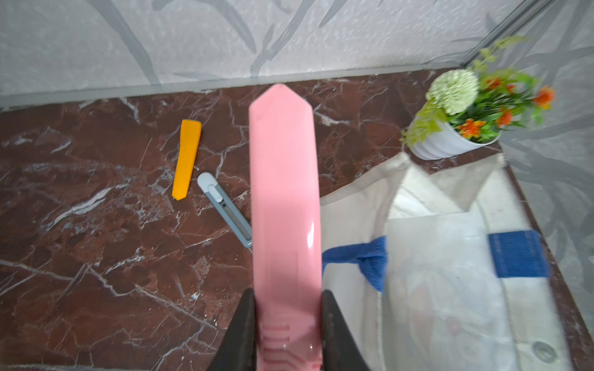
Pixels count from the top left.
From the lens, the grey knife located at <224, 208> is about thirty-six centimetres away.
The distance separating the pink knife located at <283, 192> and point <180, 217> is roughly thirty-four centimetres.
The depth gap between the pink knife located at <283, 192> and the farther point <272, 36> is thirty-two centimetres.
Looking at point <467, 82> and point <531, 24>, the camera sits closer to point <467, 82>.
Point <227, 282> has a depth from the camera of thirty-four centimetres.
